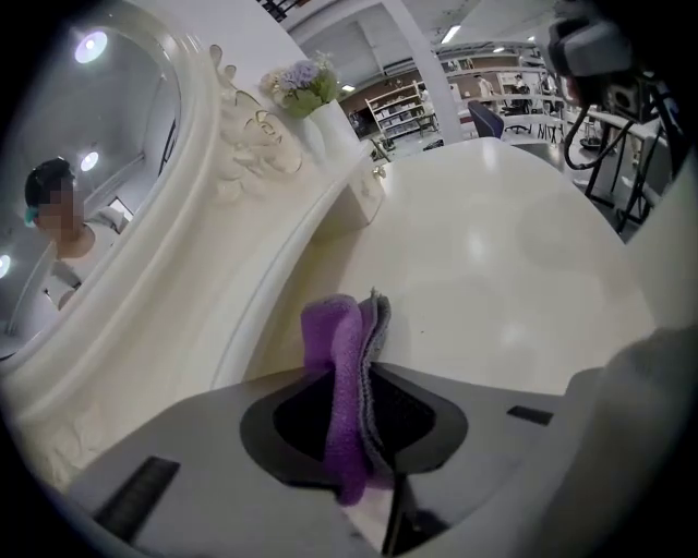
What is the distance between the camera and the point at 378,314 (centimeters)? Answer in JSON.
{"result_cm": 12.0}
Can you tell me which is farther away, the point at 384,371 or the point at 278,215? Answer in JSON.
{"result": "point at 278,215"}
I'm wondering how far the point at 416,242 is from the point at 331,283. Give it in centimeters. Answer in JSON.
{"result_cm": 11.0}
